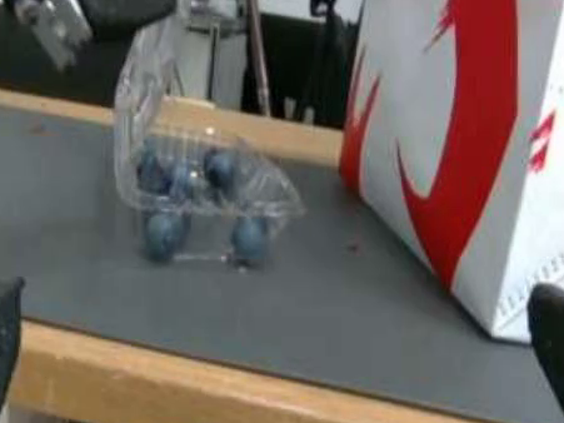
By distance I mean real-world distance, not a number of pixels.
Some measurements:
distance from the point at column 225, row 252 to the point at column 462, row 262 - 13.2 cm
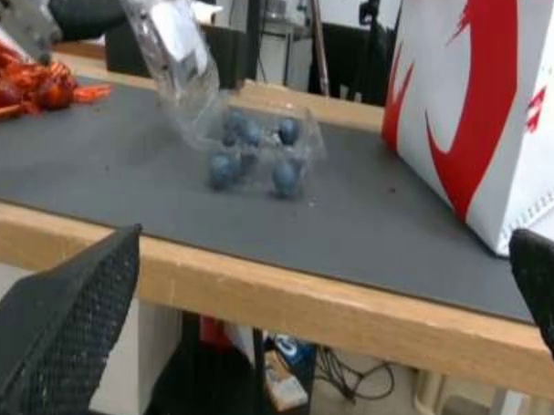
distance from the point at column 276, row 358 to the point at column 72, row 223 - 116.5 cm
